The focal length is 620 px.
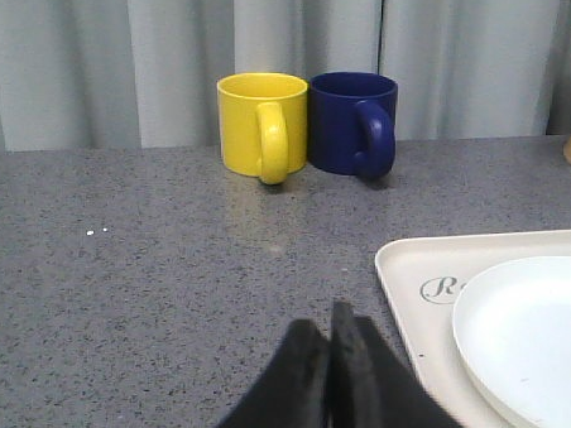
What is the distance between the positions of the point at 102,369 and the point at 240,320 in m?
0.088

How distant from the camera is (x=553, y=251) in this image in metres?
0.475

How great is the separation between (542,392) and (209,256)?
255 mm

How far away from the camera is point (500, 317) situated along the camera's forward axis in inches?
15.79

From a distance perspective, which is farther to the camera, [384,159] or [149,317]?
[384,159]

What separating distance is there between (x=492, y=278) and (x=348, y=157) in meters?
0.223

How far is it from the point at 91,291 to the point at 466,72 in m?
0.454

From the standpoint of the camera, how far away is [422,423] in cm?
7.8

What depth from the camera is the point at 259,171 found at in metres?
0.601

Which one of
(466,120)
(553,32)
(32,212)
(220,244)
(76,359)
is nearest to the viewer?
(76,359)

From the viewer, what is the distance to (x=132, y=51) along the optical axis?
64.7 centimetres

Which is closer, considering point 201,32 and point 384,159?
point 384,159

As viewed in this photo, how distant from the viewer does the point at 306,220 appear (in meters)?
0.532

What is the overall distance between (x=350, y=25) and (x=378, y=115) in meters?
0.127

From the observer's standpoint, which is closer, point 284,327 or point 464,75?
point 284,327

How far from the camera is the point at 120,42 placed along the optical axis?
650 mm

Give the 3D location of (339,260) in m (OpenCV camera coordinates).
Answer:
(0.041, 0.036, 0.474)

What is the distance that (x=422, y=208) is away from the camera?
54.8 centimetres

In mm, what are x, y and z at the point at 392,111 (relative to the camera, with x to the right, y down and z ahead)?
(103, -99, 593)

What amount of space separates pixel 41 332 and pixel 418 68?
45.3 cm

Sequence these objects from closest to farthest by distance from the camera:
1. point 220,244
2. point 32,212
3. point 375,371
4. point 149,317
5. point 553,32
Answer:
point 375,371, point 149,317, point 220,244, point 32,212, point 553,32

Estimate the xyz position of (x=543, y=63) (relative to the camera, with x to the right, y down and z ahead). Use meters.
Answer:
(0.279, -0.163, 0.657)

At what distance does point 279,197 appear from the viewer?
57.2 cm
